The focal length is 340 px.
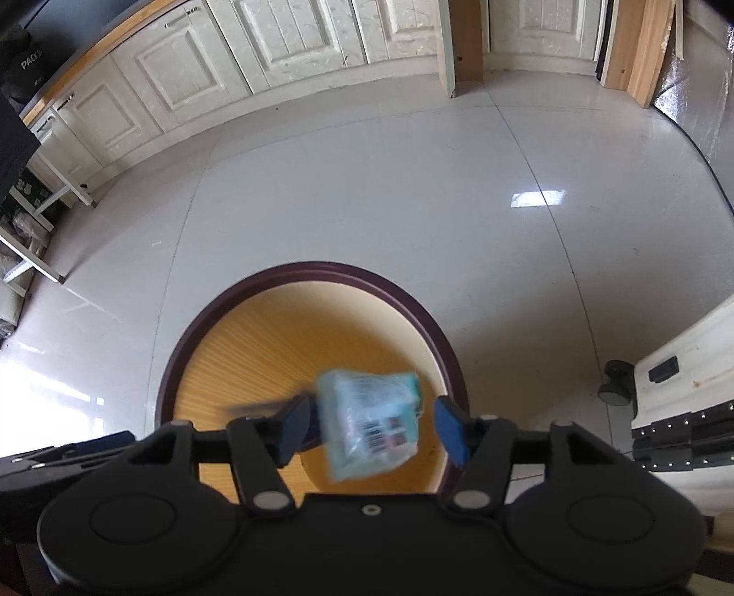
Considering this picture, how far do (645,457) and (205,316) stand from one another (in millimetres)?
490

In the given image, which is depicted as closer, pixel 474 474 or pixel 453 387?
pixel 474 474

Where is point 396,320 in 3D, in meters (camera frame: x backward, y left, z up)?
(-0.263, -0.016, -0.001)

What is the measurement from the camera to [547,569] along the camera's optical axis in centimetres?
3.6

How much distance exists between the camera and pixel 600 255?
48.7cm

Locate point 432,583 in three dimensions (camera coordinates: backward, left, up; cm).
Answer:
(-3.8, -0.8, -3.8)

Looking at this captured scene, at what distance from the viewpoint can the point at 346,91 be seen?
0.811 m

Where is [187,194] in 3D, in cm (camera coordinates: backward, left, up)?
(-76.6, 49.8, 33.1)

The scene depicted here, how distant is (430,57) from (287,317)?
863 millimetres

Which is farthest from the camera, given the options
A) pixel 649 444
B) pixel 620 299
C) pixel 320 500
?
pixel 620 299

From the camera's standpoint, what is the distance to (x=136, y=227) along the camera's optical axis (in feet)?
2.541

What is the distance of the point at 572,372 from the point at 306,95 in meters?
0.972

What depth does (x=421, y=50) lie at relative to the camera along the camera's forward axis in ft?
2.329

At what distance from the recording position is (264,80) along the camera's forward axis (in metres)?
0.768

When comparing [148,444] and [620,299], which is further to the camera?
[620,299]

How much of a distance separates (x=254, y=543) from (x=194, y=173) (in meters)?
1.008

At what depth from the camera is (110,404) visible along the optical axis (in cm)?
56.3

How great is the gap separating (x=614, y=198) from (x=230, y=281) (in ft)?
2.535

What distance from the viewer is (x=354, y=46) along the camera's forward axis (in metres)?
0.696

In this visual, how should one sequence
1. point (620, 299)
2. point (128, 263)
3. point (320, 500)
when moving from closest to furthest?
point (320, 500), point (620, 299), point (128, 263)

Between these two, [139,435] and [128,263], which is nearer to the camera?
[139,435]

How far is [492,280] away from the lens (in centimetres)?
50.9

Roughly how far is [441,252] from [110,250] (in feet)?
3.008
